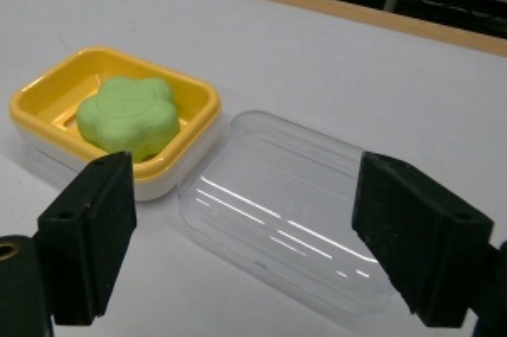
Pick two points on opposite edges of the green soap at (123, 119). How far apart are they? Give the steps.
True size ≈ 6.3 cm
Edge pixels: (76, 119), (177, 119)
Size in the image = 177 - 76 = 101 px
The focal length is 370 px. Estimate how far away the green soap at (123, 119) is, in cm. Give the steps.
Distance from the camera = focal length · true size / size in the image = 370 · 6.3 / 101 = 23.1 cm
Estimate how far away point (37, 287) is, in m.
0.056
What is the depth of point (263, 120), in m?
0.278
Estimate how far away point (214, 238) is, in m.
0.214
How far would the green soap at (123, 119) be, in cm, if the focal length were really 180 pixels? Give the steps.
Distance from the camera = focal length · true size / size in the image = 180 · 6.3 / 101 = 11.2 cm
